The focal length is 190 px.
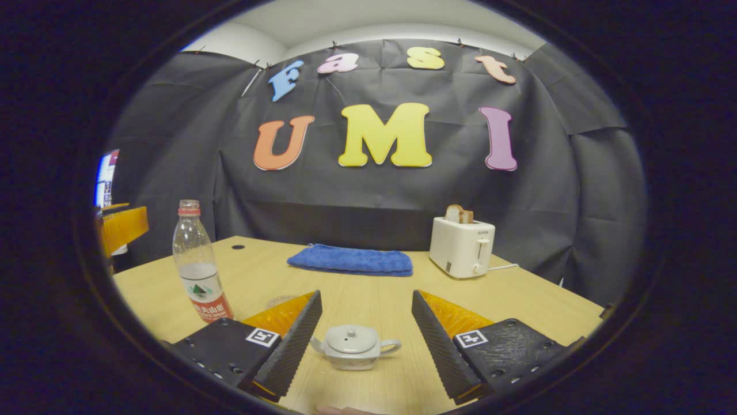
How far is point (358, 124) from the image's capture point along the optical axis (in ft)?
2.303

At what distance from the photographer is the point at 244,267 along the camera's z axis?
1.410 feet

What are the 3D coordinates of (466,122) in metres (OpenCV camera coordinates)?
(0.397, -0.420, 0.602)

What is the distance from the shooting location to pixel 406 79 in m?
0.664

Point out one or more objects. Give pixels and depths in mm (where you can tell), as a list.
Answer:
- round coaster (280, 301)
- white toaster (460, 246): 432 mm
- folded blue towel (351, 260): 520 mm
- small grey teapot (352, 346): 135 mm

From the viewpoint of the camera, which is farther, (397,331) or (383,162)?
(383,162)

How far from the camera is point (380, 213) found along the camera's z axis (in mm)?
691

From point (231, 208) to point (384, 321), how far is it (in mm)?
940

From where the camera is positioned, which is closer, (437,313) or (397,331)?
(437,313)

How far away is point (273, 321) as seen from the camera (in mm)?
84

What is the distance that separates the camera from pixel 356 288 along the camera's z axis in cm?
40.2

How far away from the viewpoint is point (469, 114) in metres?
0.597

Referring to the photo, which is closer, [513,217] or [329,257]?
[329,257]

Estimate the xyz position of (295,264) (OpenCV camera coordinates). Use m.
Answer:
(-0.219, 0.173, 0.490)

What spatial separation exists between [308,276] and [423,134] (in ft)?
2.269

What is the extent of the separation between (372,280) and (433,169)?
1.620ft

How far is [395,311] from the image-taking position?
304 millimetres

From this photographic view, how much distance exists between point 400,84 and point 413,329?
1006 millimetres
